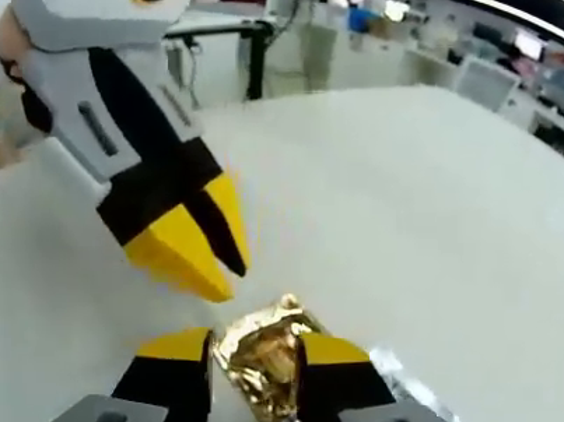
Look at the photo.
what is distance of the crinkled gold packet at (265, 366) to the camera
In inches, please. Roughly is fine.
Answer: 6 inches
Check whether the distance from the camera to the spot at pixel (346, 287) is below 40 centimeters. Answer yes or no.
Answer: Yes
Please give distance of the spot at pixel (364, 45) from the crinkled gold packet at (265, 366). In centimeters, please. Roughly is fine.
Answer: 284 centimeters
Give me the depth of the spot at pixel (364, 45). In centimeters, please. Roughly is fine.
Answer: 236 centimeters
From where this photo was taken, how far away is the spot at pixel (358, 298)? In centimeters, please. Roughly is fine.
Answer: 19 centimeters
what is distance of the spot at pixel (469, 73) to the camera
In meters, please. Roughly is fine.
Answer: 1.23 meters
